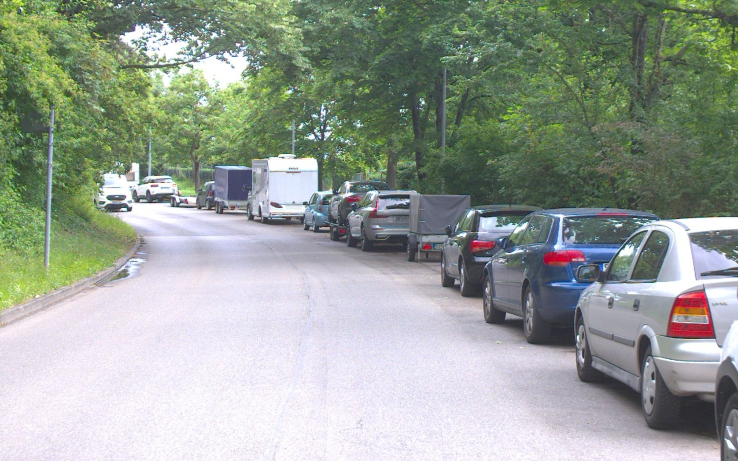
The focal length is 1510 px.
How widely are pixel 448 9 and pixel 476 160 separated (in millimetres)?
6172

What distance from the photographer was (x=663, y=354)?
9.89 meters

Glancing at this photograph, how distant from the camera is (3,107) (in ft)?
71.5

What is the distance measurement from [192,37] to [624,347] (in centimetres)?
3675

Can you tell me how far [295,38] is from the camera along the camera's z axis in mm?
37251

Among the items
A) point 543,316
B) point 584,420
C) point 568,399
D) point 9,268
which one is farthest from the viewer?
point 9,268

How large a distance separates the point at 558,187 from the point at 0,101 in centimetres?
1346

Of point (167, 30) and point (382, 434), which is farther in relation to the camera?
point (167, 30)

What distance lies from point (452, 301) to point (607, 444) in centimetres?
1297

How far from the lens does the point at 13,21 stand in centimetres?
2215

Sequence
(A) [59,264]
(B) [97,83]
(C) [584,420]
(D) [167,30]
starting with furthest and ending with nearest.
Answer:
(D) [167,30]
(B) [97,83]
(A) [59,264]
(C) [584,420]

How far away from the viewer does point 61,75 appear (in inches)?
958

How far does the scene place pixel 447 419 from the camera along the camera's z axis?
10.6m

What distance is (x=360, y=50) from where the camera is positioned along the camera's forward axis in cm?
4345

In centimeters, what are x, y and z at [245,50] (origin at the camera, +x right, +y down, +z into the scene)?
(-367, -530, 4472)

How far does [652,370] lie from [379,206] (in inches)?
1183

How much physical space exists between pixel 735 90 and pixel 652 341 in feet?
49.4

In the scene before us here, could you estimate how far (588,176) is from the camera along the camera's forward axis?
27.5m

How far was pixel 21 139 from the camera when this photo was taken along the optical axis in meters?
25.8

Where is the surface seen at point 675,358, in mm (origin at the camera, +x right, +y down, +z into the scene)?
(1988, 824, 9759)

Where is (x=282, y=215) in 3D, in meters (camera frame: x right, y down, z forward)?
(-3.67, -0.61, 64.25)

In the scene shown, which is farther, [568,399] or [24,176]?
[24,176]
